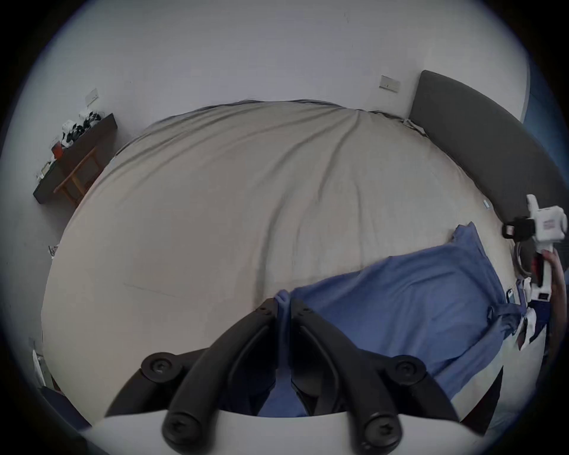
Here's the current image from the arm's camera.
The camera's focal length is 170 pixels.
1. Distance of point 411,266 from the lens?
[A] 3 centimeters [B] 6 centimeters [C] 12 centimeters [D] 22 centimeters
D
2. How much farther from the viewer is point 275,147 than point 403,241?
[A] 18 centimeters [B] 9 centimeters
A
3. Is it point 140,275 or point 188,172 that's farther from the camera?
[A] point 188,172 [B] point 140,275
A
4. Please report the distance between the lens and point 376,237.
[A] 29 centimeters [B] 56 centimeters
A
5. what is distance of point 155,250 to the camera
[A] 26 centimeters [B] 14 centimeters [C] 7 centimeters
A
